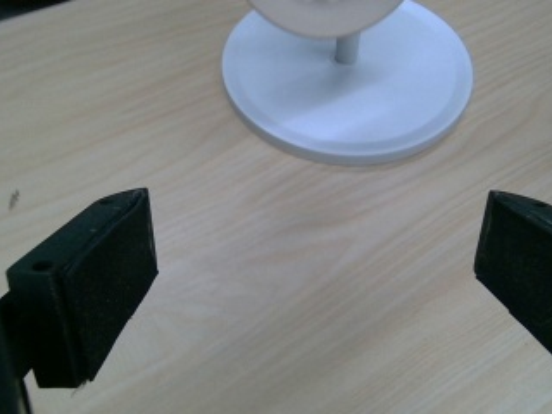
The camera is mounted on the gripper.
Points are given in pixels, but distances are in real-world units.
The straight-line distance between the point at (494,359) and the point at (475,364) is 1.2 centimetres.
The point at (31,226) lies at roughly 25.8 centimetres from the camera.
From the lens, the point at (119,307) is about 8.2 centimetres away.
The distance between the lens and the point at (516,156) is 27.4 centimetres.
Between the point at (140,90) and the point at (513,361), the greater distance from the camera belongs to the point at (140,90).
The distance between the lens and the point at (475,364) is 20.5 centimetres.
From where the picture was taken, the point at (494,359) is about 20.5 centimetres away.
